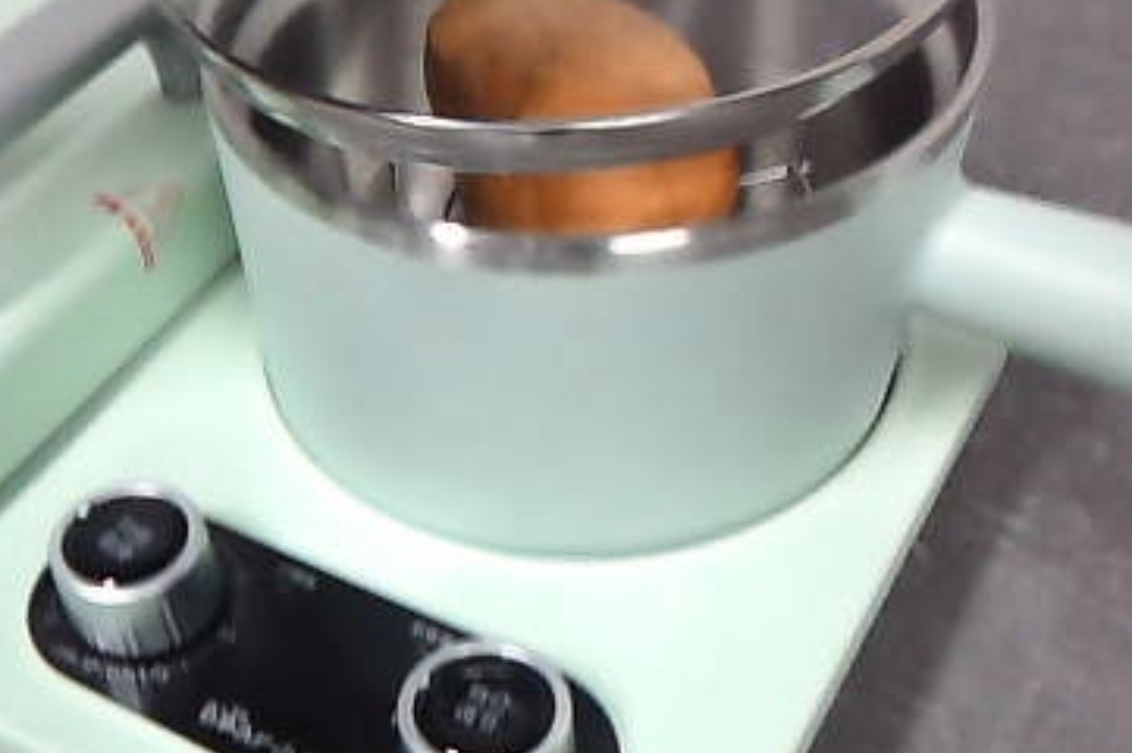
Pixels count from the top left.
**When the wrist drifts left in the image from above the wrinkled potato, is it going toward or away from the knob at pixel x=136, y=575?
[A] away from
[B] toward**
B

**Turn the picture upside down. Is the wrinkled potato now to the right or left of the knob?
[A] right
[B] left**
B

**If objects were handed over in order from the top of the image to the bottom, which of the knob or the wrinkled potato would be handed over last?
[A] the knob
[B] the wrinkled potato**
A

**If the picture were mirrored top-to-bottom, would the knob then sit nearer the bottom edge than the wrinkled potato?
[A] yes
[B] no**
B

